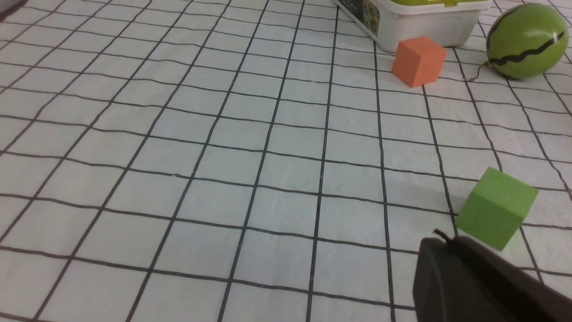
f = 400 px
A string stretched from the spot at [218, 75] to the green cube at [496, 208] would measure two hundred eighty millimetres.
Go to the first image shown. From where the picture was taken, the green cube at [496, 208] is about two hundred fifty-eight millimetres away.
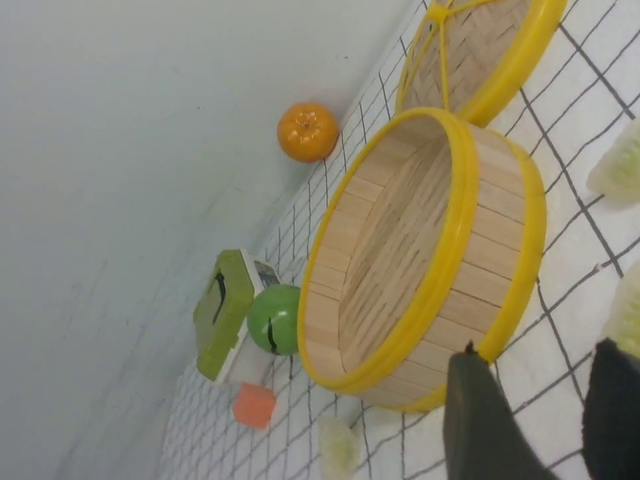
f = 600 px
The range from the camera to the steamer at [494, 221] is three hundred sixty-one millimetres.
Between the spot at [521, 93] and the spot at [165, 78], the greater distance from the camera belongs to the spot at [165, 78].
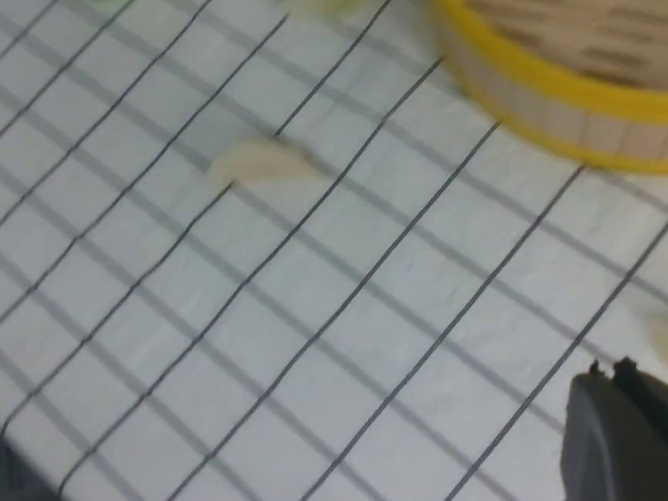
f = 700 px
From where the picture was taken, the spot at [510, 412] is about three hundred nineteen millimetres away.
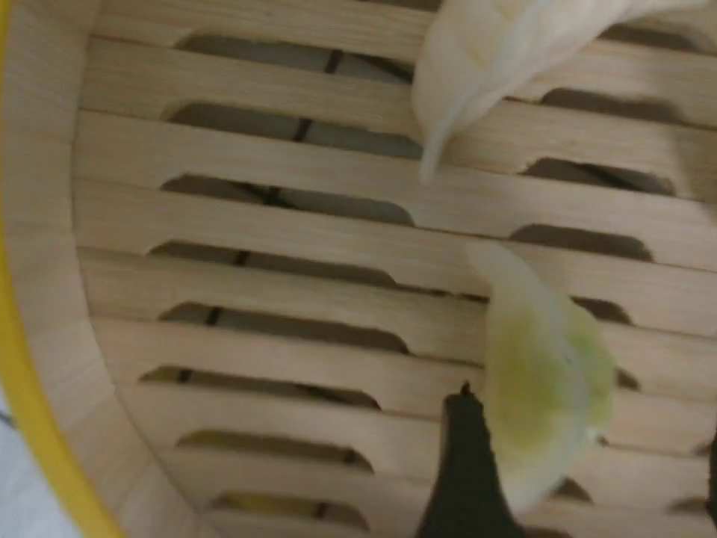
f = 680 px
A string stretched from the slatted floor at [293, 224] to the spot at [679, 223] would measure eighty-two millimetres.
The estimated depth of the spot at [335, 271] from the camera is one hundred forty-six millimetres.
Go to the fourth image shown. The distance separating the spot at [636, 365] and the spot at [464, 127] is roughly sixty-four millimetres.
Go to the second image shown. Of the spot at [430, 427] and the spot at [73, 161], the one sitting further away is the spot at [73, 161].
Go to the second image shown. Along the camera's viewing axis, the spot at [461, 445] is eighty-five millimetres out.
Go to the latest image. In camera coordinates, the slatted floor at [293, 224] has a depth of one hundred forty-three millimetres.
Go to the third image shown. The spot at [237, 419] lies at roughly three hundred forty-six millimetres from the camera.
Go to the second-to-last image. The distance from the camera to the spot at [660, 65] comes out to three hundred thirty-five millimetres.
